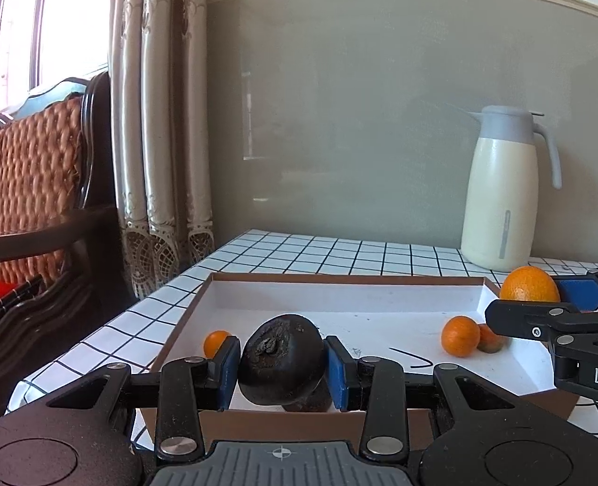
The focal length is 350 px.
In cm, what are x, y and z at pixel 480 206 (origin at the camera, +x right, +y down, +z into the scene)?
(30.0, -6.2, 52.7)

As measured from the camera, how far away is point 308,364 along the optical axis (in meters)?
0.13

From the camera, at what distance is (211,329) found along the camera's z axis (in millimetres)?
358

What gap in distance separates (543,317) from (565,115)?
65.7 cm

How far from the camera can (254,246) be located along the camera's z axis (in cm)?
64.9

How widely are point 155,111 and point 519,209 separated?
2.213 ft

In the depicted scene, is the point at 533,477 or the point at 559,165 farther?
the point at 559,165

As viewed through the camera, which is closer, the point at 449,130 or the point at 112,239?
the point at 449,130

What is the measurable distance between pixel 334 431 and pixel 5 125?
1297 mm

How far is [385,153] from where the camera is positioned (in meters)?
0.66

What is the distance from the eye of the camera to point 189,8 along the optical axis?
58.7cm

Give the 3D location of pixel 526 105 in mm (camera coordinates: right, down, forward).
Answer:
(450, -276, 551)

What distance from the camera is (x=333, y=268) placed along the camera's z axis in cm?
54.6

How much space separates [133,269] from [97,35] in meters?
0.85

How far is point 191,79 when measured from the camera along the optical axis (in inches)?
25.02

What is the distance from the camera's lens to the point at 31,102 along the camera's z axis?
80.3 centimetres

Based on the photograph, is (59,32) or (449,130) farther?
(59,32)

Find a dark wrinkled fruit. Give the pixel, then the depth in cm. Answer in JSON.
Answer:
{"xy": [281, 359], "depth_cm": 12.8}
